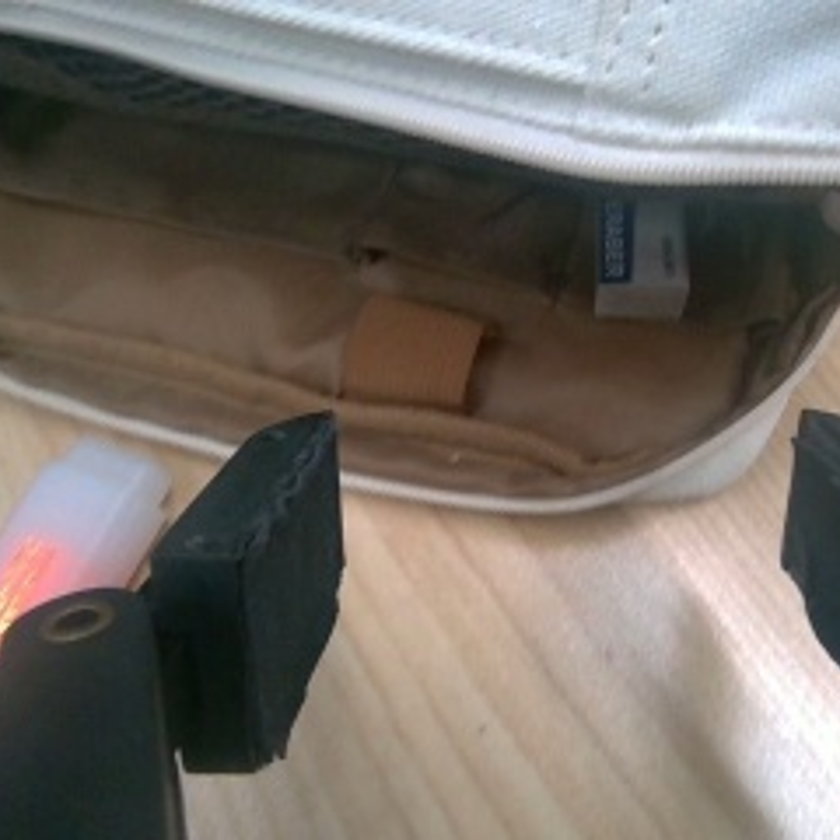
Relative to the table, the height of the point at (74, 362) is 0.0 cm.
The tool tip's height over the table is 3.7 cm.
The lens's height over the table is 14.1 cm.
